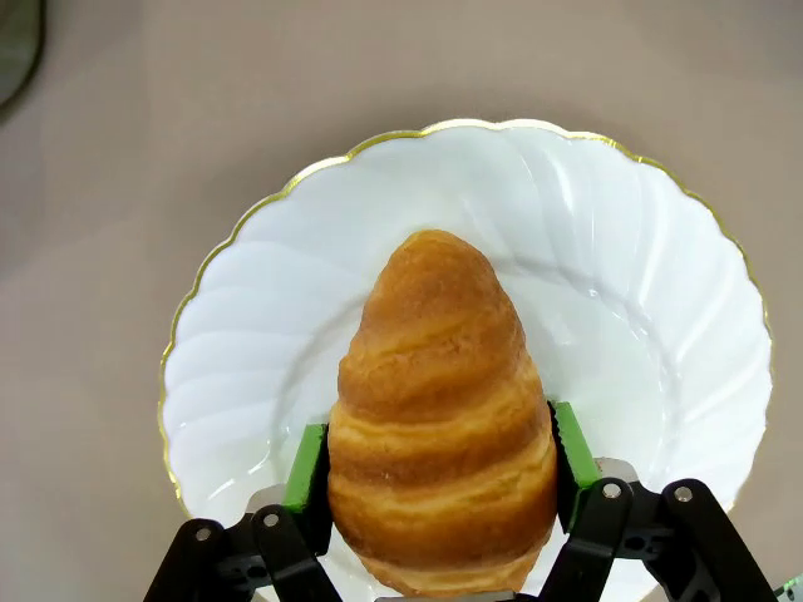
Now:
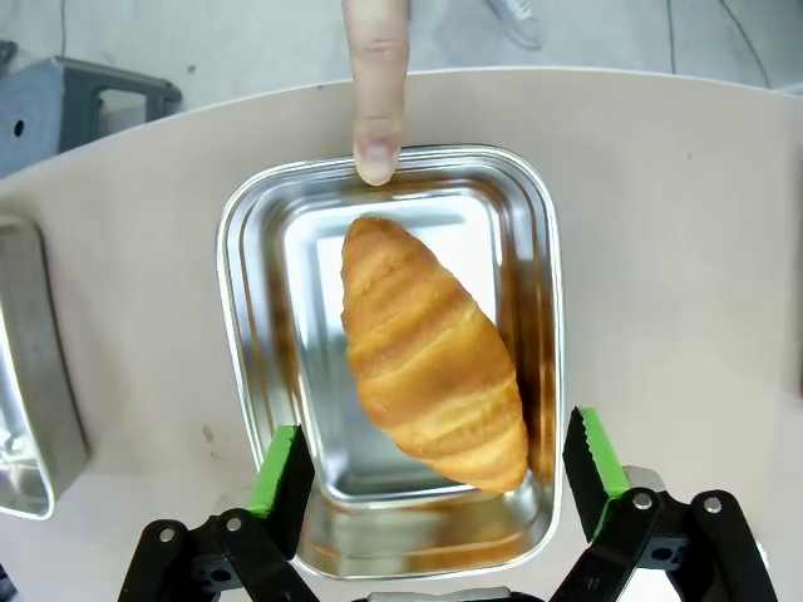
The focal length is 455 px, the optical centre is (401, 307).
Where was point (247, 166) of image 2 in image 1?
out of view
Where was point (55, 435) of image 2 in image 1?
out of view
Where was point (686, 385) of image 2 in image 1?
out of view
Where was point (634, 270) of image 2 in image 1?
out of view
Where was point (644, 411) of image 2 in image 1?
out of view
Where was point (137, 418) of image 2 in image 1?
out of view
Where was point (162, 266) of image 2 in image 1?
out of view
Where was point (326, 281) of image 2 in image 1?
out of view
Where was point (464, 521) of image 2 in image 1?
out of view
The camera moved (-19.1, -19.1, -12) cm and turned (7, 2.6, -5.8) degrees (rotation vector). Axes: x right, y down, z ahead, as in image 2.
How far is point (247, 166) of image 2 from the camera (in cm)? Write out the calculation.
In image 1: out of view, so can't triangulate
Depth ≈ 20.7 cm
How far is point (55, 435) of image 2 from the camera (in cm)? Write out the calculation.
In image 1: out of view, so can't triangulate
Depth ≈ 20.2 cm
